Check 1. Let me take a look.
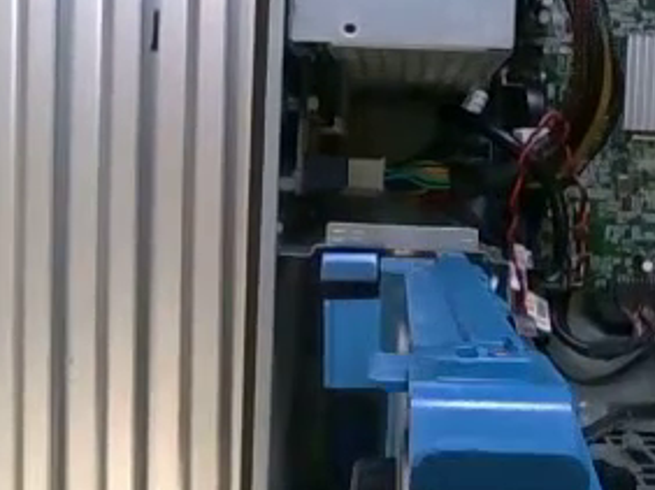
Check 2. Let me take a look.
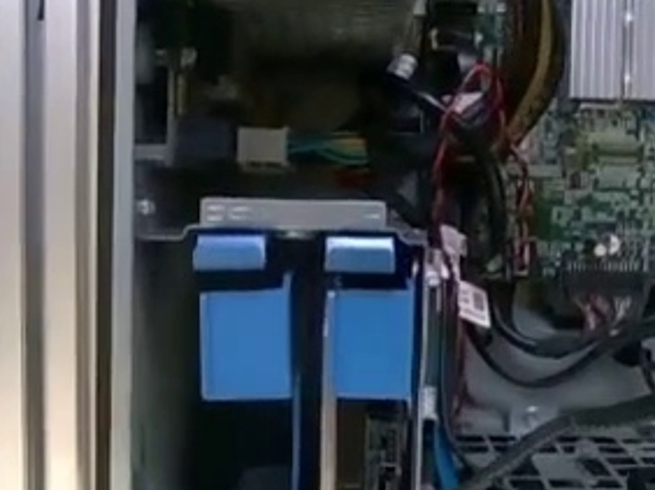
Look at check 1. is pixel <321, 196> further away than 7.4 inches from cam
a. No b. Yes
b
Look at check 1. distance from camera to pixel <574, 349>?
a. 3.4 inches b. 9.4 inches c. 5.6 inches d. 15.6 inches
d
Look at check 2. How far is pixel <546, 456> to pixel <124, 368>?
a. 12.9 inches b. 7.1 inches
b
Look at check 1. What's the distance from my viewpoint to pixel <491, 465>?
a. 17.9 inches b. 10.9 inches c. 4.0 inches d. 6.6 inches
c
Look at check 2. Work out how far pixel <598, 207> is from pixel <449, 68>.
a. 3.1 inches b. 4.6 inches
a
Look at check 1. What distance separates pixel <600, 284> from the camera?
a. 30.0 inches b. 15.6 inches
b
